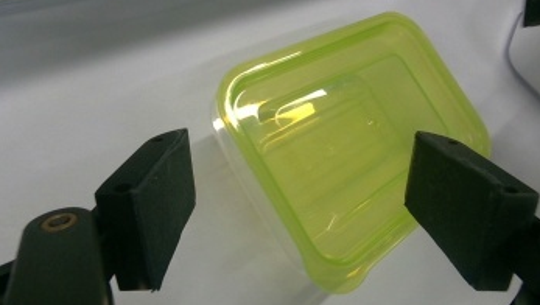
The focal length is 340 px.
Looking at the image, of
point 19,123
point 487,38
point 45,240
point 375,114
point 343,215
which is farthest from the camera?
point 487,38

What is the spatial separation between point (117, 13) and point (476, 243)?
0.210m

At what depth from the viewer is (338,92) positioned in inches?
9.40

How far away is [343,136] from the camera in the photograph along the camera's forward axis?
228 mm

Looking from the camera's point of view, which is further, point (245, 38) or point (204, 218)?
point (245, 38)

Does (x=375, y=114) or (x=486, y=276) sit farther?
(x=375, y=114)

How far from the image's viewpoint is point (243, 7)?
9.21 inches

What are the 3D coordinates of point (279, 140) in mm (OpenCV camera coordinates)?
(6, -7, 209)

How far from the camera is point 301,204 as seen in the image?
0.200 metres

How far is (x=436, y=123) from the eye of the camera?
0.870 ft

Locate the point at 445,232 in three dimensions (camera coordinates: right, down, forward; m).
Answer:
(0.048, 0.022, 0.090)

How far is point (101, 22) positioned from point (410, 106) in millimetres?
218

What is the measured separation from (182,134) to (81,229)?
0.131ft

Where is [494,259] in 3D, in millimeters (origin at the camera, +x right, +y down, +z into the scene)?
(53, 25, 77)

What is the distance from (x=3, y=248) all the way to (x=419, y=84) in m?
0.281

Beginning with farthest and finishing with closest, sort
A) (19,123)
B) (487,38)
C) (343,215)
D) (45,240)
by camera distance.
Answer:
(487,38) > (343,215) > (19,123) > (45,240)

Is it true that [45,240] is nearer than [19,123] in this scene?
Yes

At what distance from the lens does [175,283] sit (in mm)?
162

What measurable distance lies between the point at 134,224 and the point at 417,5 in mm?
322

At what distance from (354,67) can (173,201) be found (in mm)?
198

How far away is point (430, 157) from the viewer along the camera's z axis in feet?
0.316

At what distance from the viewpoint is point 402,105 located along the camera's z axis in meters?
0.258

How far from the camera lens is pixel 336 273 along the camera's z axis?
0.469 feet
